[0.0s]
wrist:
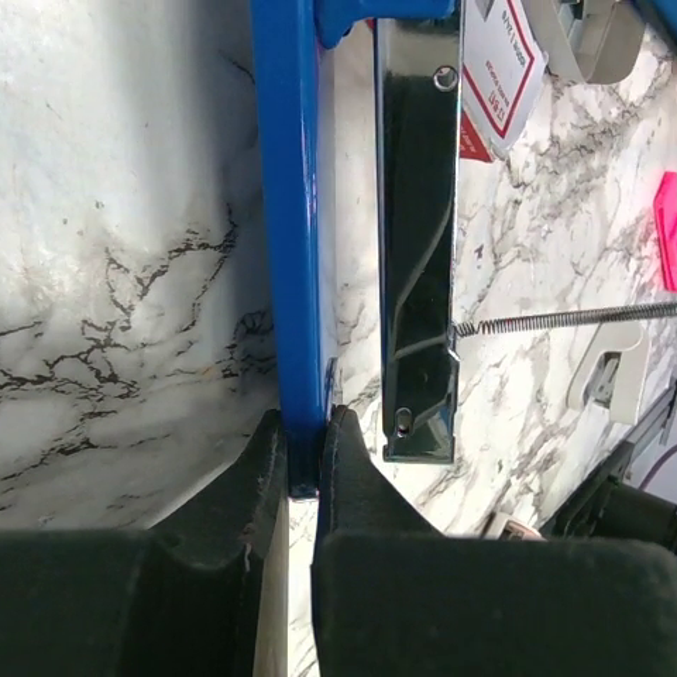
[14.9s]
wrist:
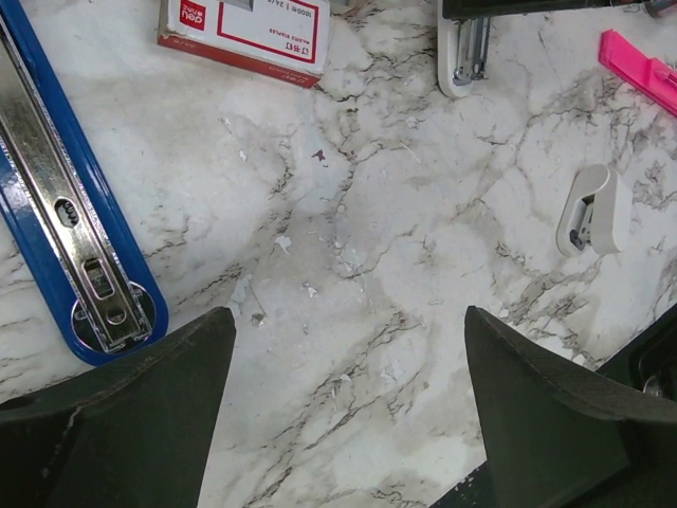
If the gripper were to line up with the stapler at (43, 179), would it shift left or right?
Easy: left.
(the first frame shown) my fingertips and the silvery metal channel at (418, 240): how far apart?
Looks like 0.052 meters.
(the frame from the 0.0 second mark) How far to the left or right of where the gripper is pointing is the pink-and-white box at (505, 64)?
My estimate is 0.053 meters right.
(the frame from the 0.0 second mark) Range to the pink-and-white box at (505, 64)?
The depth is 0.165 meters.
